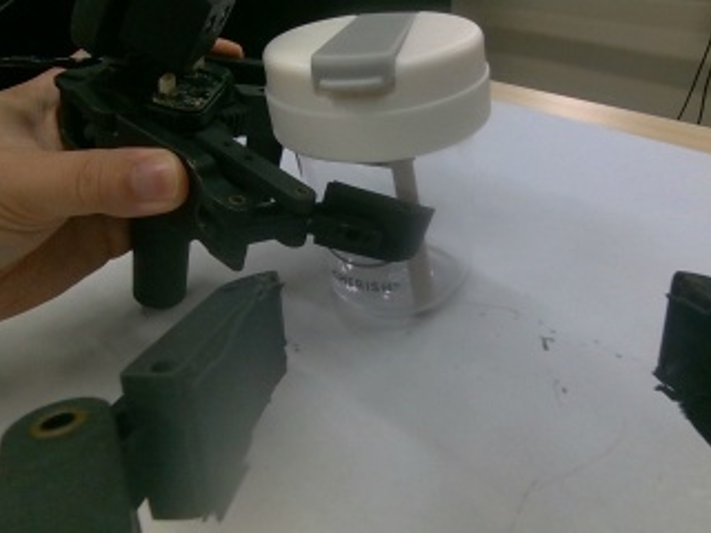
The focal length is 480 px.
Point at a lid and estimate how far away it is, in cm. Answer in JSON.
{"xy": [378, 94], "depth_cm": 14.6}
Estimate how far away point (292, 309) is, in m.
0.229
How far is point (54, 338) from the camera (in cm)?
22.0
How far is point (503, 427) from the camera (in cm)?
17.7
